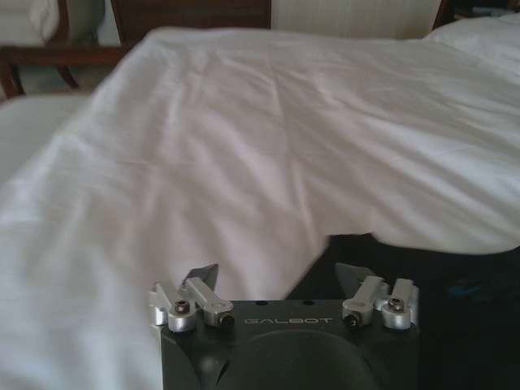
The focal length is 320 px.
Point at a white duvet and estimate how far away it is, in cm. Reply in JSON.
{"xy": [230, 148], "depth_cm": 50.7}
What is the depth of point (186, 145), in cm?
51.9
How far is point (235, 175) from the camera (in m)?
0.452
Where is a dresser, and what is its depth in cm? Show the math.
Location: (138, 16)
Endpoints: (116, 21), (270, 21)
Size in pixels = 270 − 116 = 154 px
True size ≈ 112.8 cm
Depth = focal length × true size ÷ size in pixels = 320 × 112.8 ÷ 154 = 234.4 cm
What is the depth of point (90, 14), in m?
2.296
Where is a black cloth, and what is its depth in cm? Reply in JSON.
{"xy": [470, 292], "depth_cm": 30.6}
